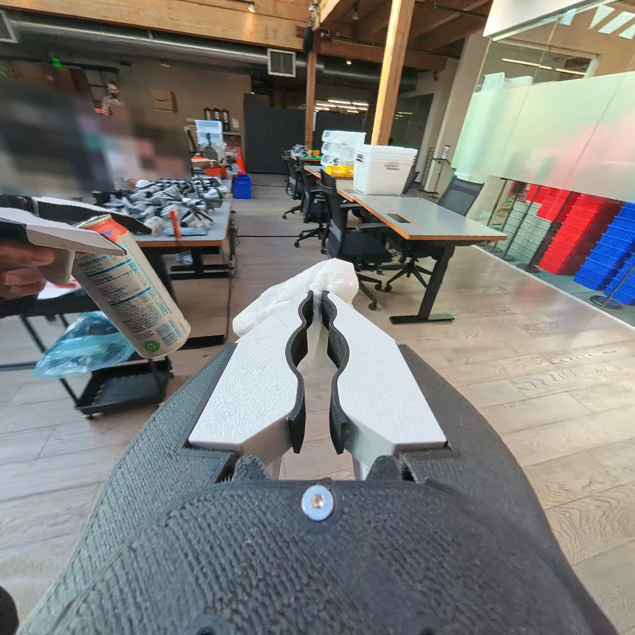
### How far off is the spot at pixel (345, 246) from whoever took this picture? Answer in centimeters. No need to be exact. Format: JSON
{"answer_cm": 215}

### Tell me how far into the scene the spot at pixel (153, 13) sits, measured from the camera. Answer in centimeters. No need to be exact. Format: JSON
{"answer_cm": 483}

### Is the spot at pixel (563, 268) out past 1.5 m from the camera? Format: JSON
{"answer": true}

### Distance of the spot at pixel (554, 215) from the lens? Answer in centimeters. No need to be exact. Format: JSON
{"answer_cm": 315}

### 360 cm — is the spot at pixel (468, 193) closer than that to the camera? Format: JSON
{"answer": true}

